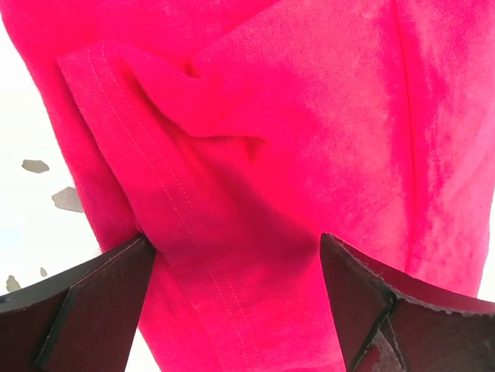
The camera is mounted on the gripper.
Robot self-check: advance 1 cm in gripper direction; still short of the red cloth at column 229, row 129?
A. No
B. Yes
B
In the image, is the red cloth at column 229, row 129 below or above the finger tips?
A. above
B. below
A
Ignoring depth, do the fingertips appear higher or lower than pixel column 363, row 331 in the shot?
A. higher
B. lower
A
